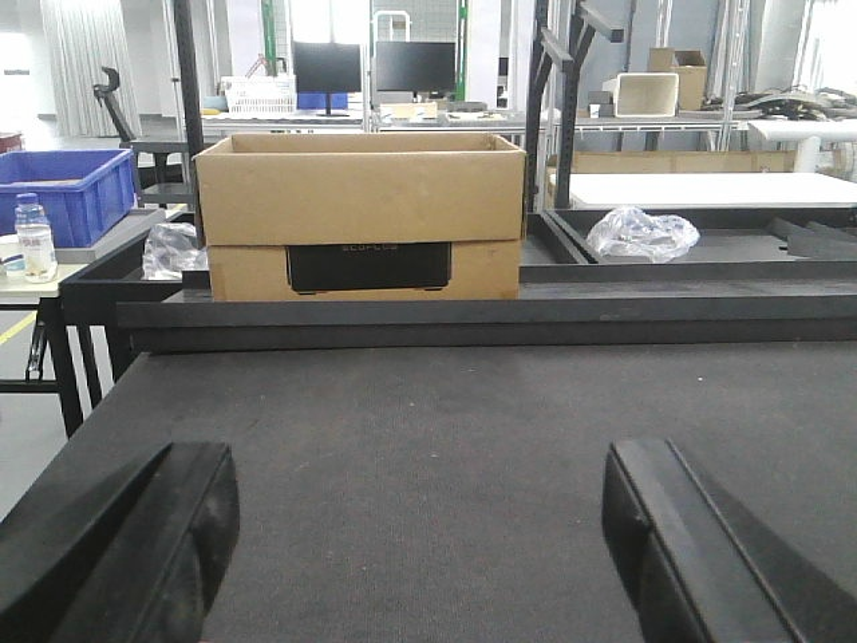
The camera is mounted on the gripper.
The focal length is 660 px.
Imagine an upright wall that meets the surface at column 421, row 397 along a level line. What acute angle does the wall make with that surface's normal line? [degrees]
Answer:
0 degrees
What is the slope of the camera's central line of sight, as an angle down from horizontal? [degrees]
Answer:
24 degrees
